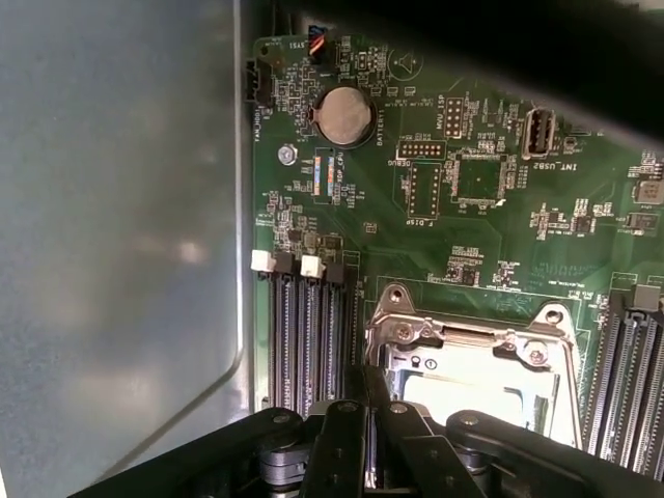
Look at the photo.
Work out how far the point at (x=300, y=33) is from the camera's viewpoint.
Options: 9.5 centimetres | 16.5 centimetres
16.5 centimetres
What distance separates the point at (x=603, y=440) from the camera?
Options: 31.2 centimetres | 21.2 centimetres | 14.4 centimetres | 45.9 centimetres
14.4 centimetres
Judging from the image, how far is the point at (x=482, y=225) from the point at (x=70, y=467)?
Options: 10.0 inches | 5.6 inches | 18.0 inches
5.6 inches
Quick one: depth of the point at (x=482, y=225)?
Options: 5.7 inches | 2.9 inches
5.7 inches
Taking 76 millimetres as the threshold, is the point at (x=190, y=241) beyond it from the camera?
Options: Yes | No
Yes
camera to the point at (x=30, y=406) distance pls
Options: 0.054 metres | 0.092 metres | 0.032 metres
0.092 metres
